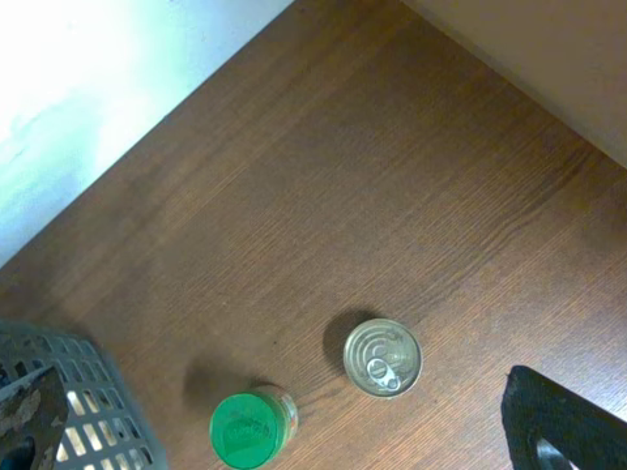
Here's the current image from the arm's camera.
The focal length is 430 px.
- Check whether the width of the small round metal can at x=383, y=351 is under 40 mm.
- No
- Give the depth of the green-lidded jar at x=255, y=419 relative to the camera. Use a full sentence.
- The camera sees the green-lidded jar at x=255, y=419 at a depth of 379 mm.
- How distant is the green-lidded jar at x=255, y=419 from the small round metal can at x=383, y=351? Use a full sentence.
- The direct distance between the small round metal can at x=383, y=351 and the green-lidded jar at x=255, y=419 works out to 138 mm.
